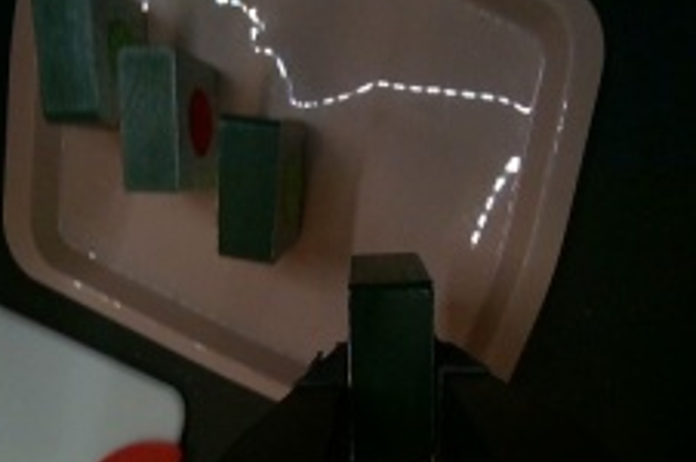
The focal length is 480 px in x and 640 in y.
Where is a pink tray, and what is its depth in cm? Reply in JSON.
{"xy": [423, 50], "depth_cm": 18.5}
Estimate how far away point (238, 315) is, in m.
0.210
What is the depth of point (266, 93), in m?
0.195
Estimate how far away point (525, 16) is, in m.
0.175
